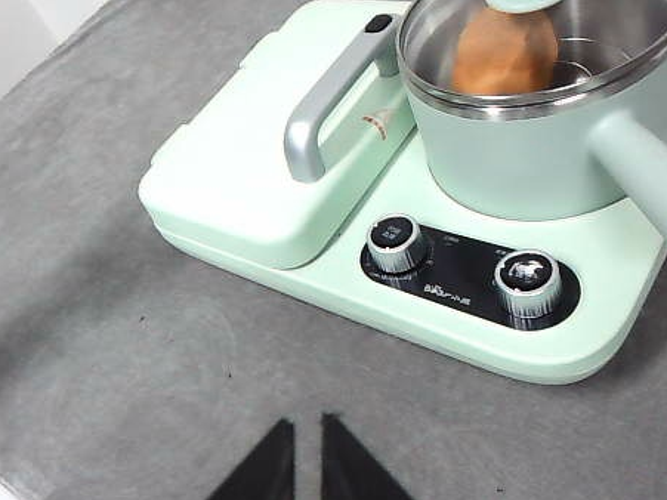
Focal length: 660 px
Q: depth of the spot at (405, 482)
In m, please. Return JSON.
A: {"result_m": 0.381}
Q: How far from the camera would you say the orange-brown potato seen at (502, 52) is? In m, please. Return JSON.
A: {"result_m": 0.389}
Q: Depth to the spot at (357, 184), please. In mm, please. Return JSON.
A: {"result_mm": 454}
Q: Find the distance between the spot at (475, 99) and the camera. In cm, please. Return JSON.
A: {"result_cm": 35.7}
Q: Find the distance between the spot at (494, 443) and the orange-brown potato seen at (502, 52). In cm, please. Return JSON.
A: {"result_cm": 22.2}
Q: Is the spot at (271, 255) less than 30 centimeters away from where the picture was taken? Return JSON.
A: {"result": false}
